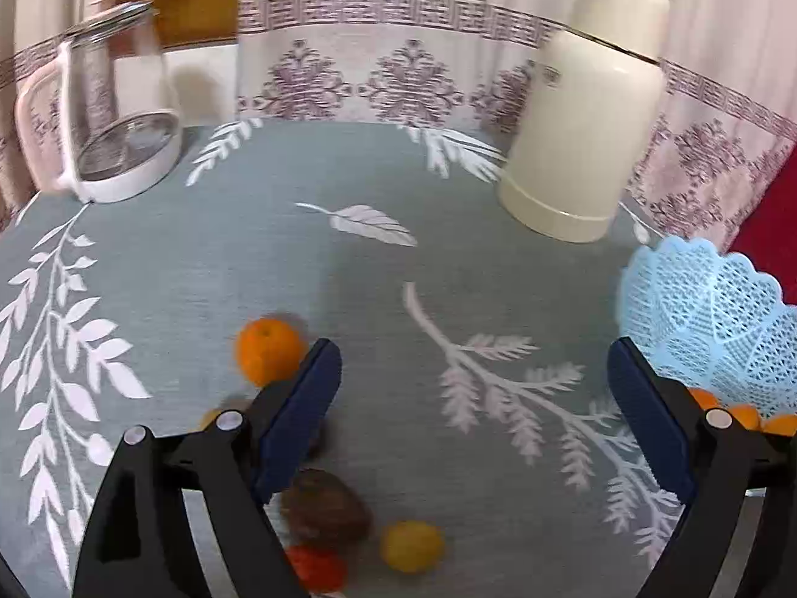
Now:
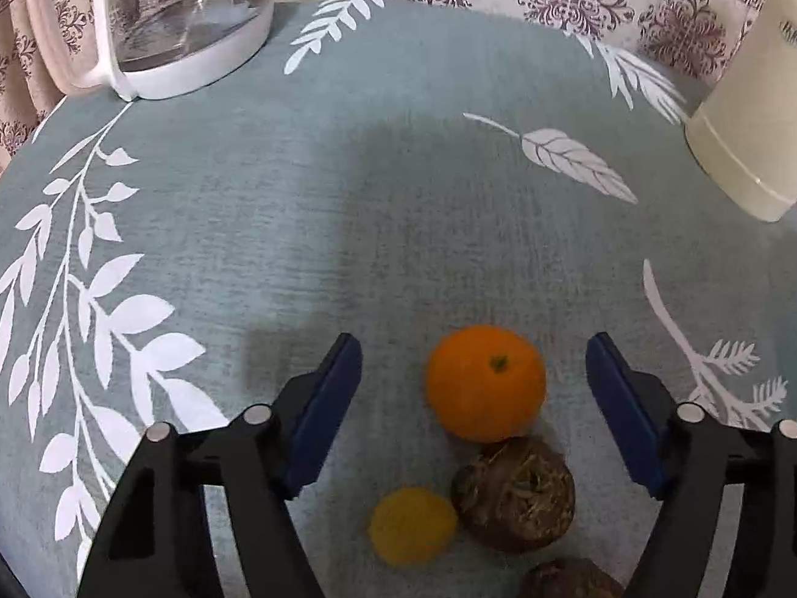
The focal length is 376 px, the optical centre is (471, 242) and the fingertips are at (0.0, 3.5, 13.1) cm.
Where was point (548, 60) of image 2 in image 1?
[375, 153]
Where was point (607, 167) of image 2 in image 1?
[397, 225]
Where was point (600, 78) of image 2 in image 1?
[420, 159]
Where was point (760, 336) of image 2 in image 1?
[539, 330]
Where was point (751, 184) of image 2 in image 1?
[553, 214]
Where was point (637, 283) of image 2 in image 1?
[397, 299]
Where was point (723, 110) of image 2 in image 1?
[520, 158]
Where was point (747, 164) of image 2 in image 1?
[541, 198]
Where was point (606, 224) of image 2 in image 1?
[383, 262]
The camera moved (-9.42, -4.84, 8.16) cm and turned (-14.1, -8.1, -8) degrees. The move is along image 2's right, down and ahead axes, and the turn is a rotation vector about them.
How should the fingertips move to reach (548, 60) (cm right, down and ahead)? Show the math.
Match in image 1: (375, 153)
Lens distortion: too large to triangulate
Estimated depth ~ 28.5 cm
Right of the camera ~ 6.5 cm
Down from the camera ~ -15.3 cm
From the fingertips = (right, down, depth) - fingertips = (6.5, -15.3, 28.5) - (0.0, 3.5, 13.1) = (6.5, -18.8, 15.4) cm
Between the fingers? no
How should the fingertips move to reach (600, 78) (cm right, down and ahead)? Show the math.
Match in image 1: (420, 159)
Lens distortion: too large to triangulate
Estimated depth ~ 29.2 cm
Right of the camera ~ 11.3 cm
Down from the camera ~ -14.3 cm
From the fingertips = (right, down, depth) - fingertips = (11.3, -14.3, 29.2) - (0.0, 3.5, 13.1) = (11.3, -17.8, 16.1) cm
Between the fingers? no
